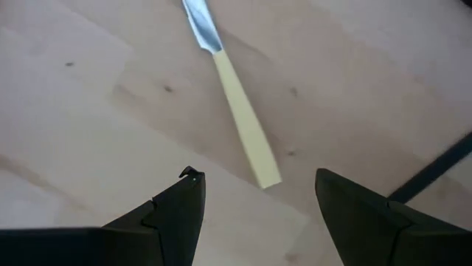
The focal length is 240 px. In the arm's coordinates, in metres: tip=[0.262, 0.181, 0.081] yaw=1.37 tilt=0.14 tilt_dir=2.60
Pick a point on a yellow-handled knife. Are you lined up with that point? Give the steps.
Yellow-handled knife: pixel (237, 111)
Going straight down, the gripper lands at: (245, 135)
Offset right in the picture: about -0.006 m
Offset up in the picture: about 0.019 m
Picture right, in the arm's axes = (cos(yaw), sin(yaw)) = (cos(1.37), sin(1.37)) = (0.199, 0.980)
Picture up, in the arm's axes = (-sin(yaw), cos(yaw)) = (-0.980, 0.199)
Move = offset right * picture right + offset up * picture up = -0.006 * (0.199, 0.980) + 0.019 * (-0.980, 0.199) = (-0.020, -0.002) m
Goal = tip + move = (0.262, 0.181) + (-0.020, -0.002) = (0.242, 0.179) m
Length of the move = sqrt((-0.020)^2 + (-0.002)^2) = 0.02010 m
Lined up (within 0.02 m)? 0.02010 >= 0.02, so no
